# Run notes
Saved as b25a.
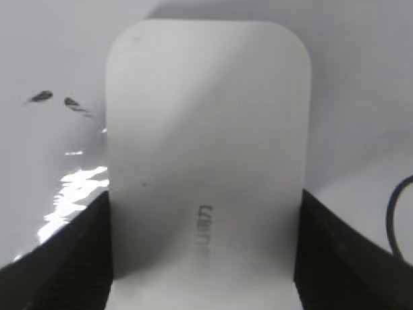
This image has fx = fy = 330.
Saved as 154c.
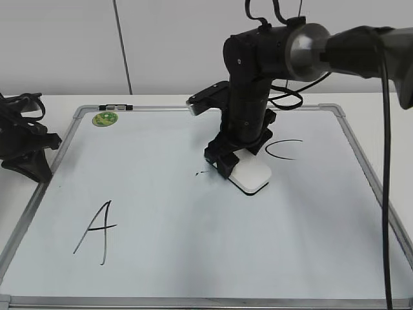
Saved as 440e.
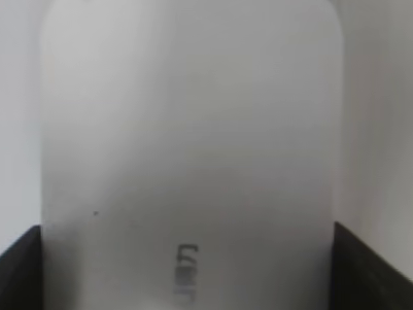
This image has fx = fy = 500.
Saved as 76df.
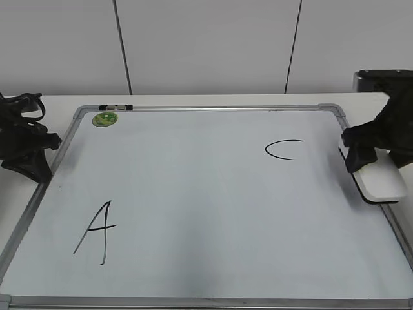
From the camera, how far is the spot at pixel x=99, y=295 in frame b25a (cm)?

9.7 cm.

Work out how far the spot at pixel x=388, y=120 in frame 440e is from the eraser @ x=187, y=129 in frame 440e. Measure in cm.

12.5 cm.

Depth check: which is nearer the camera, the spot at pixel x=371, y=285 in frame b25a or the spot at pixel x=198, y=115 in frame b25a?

The spot at pixel x=371, y=285 in frame b25a.

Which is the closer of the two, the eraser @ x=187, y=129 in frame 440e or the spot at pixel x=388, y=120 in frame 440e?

The eraser @ x=187, y=129 in frame 440e.

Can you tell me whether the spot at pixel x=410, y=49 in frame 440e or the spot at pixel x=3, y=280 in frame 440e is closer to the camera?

The spot at pixel x=3, y=280 in frame 440e.

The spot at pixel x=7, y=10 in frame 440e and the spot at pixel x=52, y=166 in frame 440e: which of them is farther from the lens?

The spot at pixel x=7, y=10 in frame 440e.

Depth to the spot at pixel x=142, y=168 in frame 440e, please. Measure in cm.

10.3 cm.

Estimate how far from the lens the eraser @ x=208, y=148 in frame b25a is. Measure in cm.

10.2 cm.

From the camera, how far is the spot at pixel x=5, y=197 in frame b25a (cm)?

15.0 cm.

